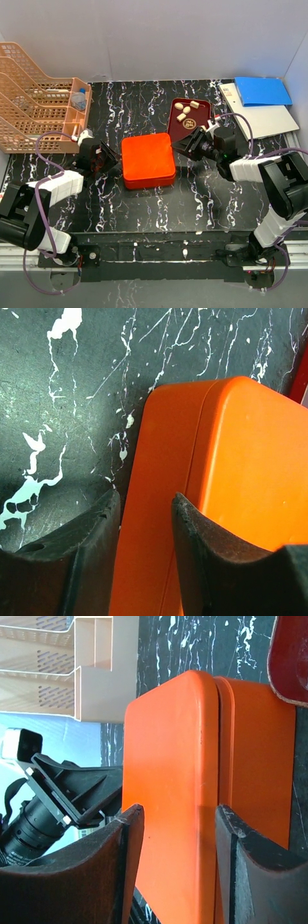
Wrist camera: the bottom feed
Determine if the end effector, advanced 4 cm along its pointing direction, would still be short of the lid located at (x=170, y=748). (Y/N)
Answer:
Y.
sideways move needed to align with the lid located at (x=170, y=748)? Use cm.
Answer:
0.7 cm to the left.
